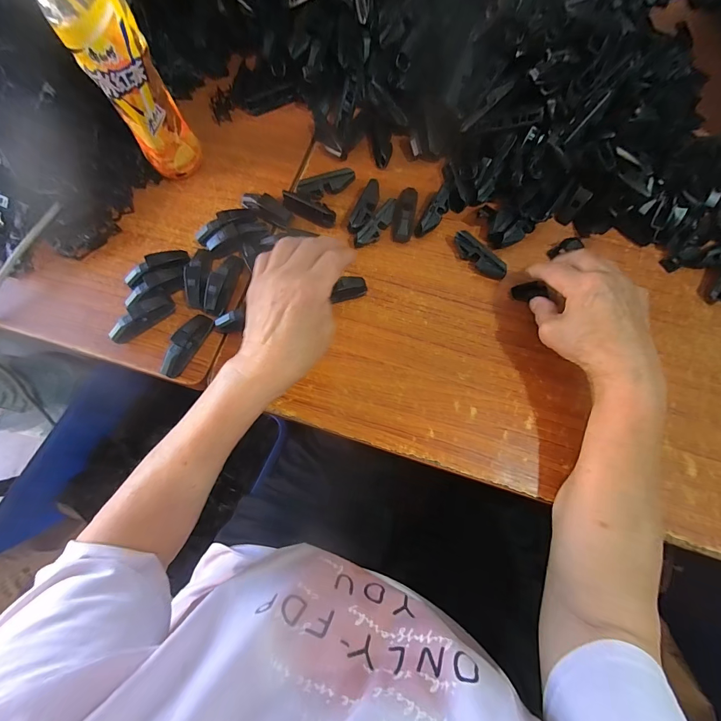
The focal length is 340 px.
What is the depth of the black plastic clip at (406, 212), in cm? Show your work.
Edge pixels: (409, 187), (400, 243)
Physical span ≈ 6.8 cm
Span in the image = √((409 − 400)² + (243 − 187)²) = 57 px
Depth = focal length × physical span ÷ span in the image = 340 × 6.8 ÷ 57 = 40.6 cm
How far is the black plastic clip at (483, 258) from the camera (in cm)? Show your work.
Edge pixels: (454, 235), (504, 278)
Physical span ≈ 7.4 cm
Span in the image = √((504 − 454)² + (278 − 235)²) = 66 px
Depth = focal length × physical span ÷ span in the image = 340 × 7.4 ÷ 66 = 38.1 cm
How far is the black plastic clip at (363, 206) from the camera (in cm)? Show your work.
Edge pixels: (377, 180), (350, 234)
Physical span ≈ 7.2 cm
Span in the image = √((377 − 350)² + (234 − 180)²) = 60 px
Depth = focal length × physical span ÷ span in the image = 340 × 7.2 ÷ 60 = 40.8 cm
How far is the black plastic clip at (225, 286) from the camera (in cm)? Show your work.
Edge pixels: (232, 255), (209, 314)
Physical span ≈ 7.0 cm
Span in the image = √((232 − 209)² + (314 − 255)²) = 63 px
Depth = focal length × physical span ÷ span in the image = 340 × 7.0 ÷ 63 = 37.8 cm
